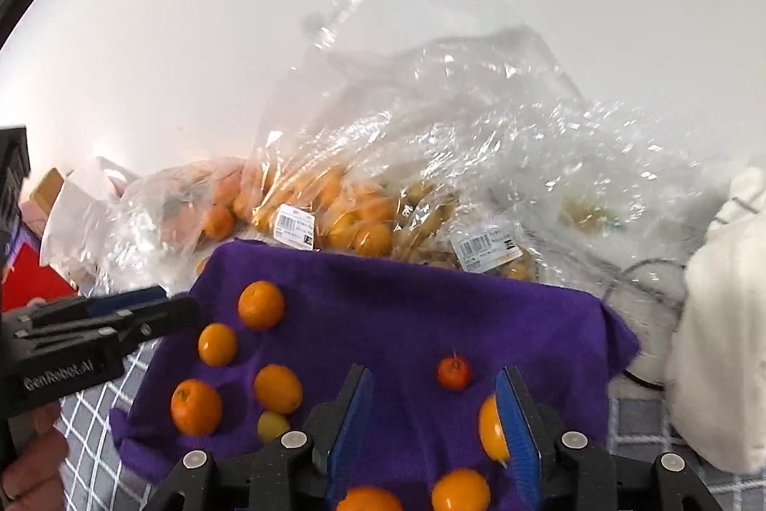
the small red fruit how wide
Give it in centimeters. 2 centimeters
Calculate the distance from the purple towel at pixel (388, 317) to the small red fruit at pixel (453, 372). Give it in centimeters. 7 centimeters
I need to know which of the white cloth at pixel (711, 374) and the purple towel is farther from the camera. the purple towel
